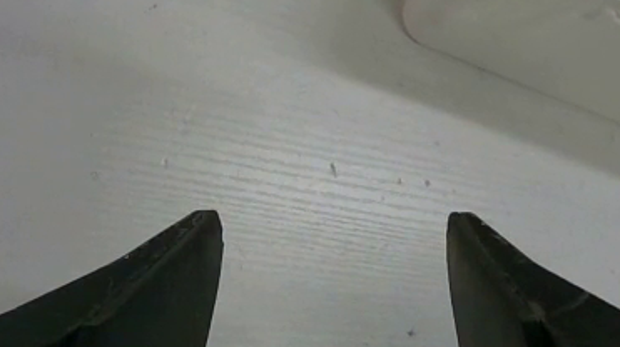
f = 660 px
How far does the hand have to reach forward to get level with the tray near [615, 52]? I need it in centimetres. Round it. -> 11
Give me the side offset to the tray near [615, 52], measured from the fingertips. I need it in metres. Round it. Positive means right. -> 0.10
